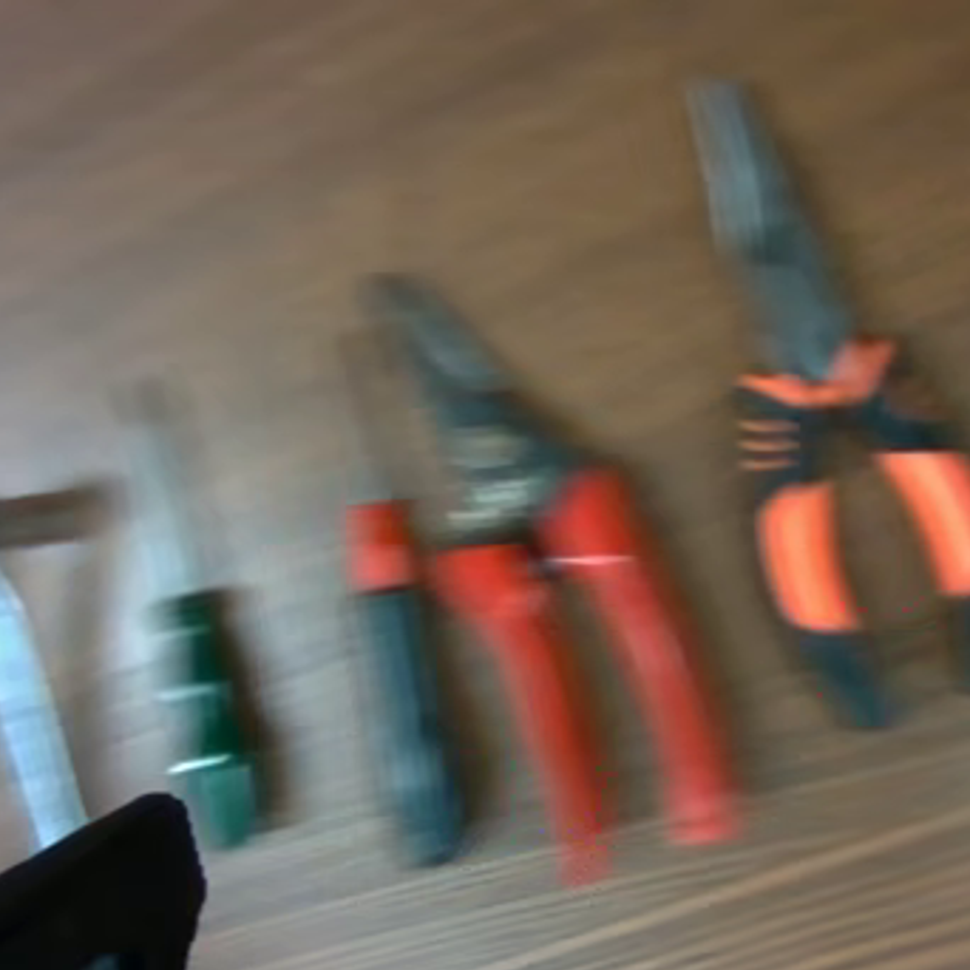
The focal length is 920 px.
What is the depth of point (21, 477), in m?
0.28
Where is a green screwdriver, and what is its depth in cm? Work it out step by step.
Position in the image: (199, 650)
Opposite edges: (157, 383), (222, 846)
Apparent span = √((222 - 157)² + (846 - 383)²) = 468 px
Physical span ≈ 13.4 cm
Distance = focal length · physical span / apparent span = 920 · 13.4 / 468 = 26.3 cm
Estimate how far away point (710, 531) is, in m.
0.24
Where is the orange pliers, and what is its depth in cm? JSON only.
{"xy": [823, 392], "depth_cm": 22.0}
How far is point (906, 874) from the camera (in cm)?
23.4
